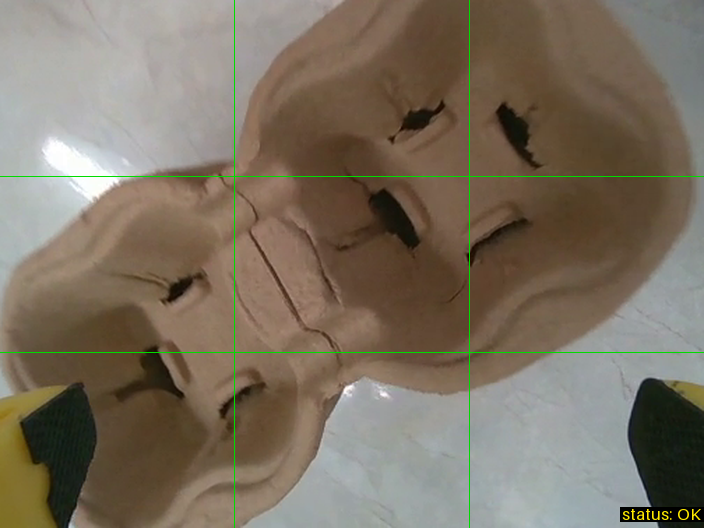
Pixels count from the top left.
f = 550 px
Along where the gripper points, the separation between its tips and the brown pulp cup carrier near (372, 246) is 8.2 cm.
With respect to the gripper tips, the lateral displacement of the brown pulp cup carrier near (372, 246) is 0.5 cm to the right.
